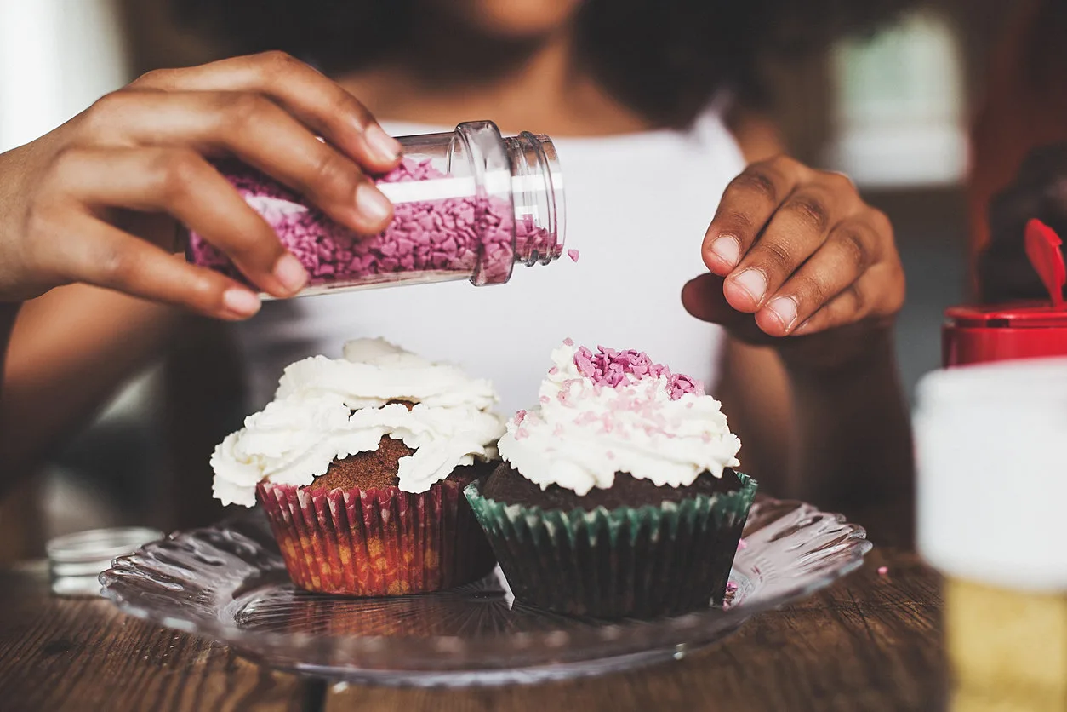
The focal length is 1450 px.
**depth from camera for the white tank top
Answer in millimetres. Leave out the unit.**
612

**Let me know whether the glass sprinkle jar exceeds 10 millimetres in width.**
yes

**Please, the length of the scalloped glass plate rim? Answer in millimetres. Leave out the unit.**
175

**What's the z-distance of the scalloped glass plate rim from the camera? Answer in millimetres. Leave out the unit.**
327

